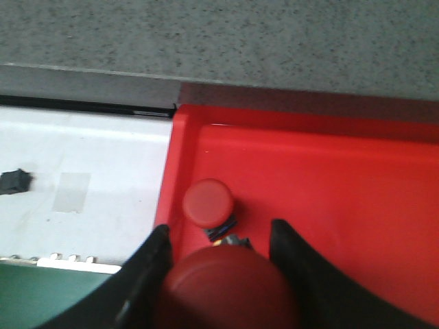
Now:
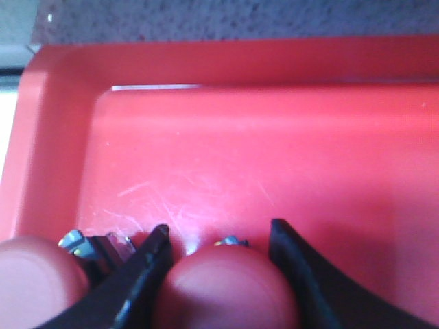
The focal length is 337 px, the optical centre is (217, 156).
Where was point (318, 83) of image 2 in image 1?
[314, 132]
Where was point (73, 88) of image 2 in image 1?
[191, 122]
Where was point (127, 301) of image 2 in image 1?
on the gripper
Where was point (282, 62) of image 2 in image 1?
[299, 121]
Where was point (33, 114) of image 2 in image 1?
[178, 133]
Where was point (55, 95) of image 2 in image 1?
[186, 125]
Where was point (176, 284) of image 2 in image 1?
moved
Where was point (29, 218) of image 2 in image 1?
[175, 181]
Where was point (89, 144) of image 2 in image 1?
[196, 151]
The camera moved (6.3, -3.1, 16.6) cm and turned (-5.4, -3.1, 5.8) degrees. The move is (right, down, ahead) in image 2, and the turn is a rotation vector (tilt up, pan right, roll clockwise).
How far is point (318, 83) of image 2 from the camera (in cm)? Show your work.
Same point in image 1: (314, 132)
Lens distortion: small
Corrected for the turn = (314, 132) rotated by (5.4, 3.1, -5.8) degrees = (331, 88)
Shift in x = 331 - 318 = 13 px
Pixels from centre = 331 - 217 = 114 px
Depth = (focal length · move right - pixels from centre · move ahead) / shift = (337 · 6.3 - 114 · 16.6) / 13 = (2123.1 - 1892.4) / 13 = 230.7 / 13 = 17.7 cm
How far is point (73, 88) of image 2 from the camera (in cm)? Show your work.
Same point in image 1: (191, 122)
Lens distortion: small
Corrected for the turn = (191, 122) rotated by (5.4, 3.1, -5.8) degrees = (204, 92)
Shift in x = 204 - 73 = 131 px
Pixels from centre = 204 - 217 = -13 px
Depth = (focal length · move right - pixels from centre · move ahead) / shift = (337 · 6.3 - (-13) · 16.6) / 131 = (2123.1 - (-215.8)) / 131 = 2338.9 / 131 = 17.9 cm
